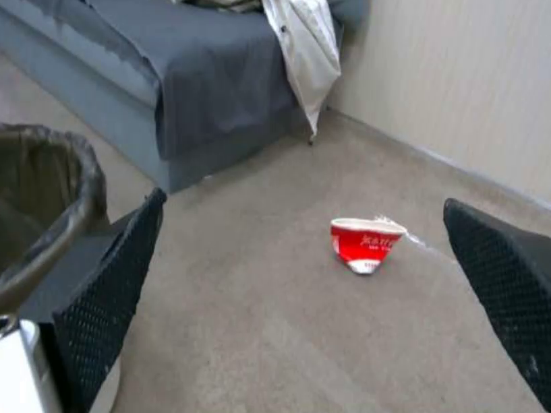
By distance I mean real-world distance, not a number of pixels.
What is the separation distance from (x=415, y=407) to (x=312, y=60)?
2.342 ft

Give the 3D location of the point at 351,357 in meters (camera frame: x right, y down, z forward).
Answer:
(0.131, 0.196, 0.563)

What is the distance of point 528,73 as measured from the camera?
0.93 m

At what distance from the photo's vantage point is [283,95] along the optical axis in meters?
0.96

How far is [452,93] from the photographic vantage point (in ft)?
3.48

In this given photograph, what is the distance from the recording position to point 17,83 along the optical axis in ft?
4.05

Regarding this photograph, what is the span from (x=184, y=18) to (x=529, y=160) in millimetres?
1031

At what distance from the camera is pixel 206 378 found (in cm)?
51.2

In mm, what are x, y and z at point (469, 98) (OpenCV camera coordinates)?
(612, -257, 1035)

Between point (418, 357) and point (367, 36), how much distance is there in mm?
895

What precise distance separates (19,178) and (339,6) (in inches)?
37.39

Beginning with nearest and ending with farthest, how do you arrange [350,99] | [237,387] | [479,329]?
[237,387], [479,329], [350,99]

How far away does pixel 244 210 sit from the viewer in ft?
2.72

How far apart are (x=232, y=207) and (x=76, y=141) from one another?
16.88 inches

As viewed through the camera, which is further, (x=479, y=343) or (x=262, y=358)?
(x=479, y=343)

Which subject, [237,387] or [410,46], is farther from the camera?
[410,46]

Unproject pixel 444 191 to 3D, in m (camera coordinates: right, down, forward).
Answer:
(0.514, -0.033, 0.997)

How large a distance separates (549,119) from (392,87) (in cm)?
46.0

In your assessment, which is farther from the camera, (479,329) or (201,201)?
(201,201)

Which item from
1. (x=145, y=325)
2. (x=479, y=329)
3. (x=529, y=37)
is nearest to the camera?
(x=145, y=325)

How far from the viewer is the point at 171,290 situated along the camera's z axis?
632mm

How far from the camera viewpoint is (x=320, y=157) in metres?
1.06

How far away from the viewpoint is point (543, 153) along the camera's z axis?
952mm
